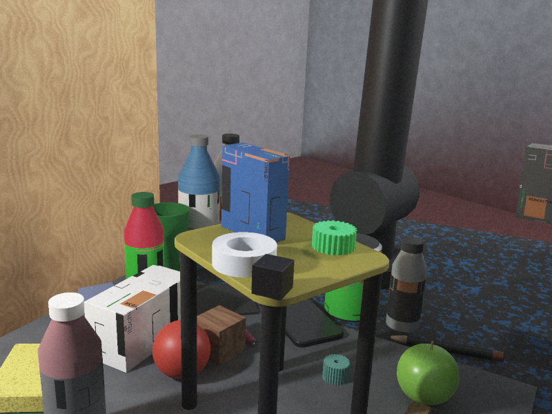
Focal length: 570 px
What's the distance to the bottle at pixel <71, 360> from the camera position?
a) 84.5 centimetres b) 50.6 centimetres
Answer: b
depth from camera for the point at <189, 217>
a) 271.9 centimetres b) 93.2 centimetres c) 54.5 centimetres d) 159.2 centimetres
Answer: b
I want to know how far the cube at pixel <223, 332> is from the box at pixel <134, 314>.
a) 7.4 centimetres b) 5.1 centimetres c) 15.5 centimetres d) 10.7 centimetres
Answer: d
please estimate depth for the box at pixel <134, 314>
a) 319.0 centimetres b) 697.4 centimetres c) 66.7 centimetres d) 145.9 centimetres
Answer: c
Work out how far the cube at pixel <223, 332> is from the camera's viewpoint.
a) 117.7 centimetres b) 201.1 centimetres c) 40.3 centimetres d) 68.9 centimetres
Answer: d
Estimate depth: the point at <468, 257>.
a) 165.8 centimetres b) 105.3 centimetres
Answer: b
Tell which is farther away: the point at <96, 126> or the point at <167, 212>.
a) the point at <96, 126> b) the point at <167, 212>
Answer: a
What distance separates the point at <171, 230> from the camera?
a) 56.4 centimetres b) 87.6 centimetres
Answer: b
